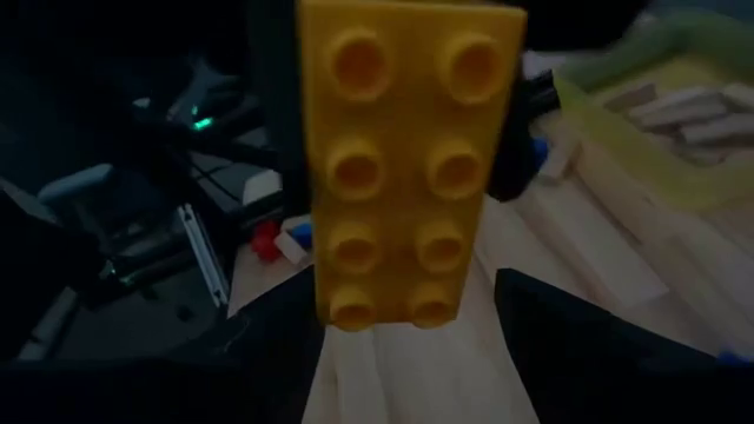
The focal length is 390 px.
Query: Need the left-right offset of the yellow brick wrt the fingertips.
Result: 6 mm to the left
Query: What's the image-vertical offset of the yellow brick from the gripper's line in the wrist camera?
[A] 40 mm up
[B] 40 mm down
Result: A
